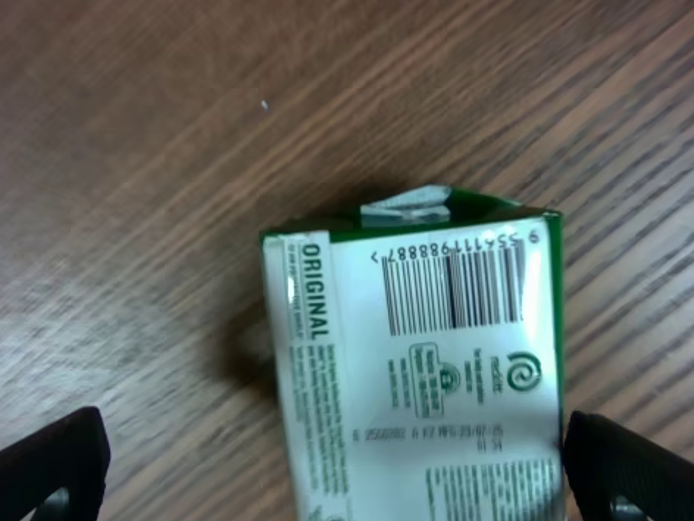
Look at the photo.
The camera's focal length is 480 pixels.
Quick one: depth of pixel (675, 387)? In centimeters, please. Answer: Around 12 centimeters
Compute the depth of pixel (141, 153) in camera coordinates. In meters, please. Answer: Around 0.11 meters
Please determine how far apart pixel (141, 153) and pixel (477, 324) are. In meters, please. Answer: Around 0.09 meters
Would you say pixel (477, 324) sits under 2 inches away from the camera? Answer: No
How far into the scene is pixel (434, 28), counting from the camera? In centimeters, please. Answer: Around 11 centimeters
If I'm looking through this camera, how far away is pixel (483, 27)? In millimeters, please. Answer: Around 105 millimeters
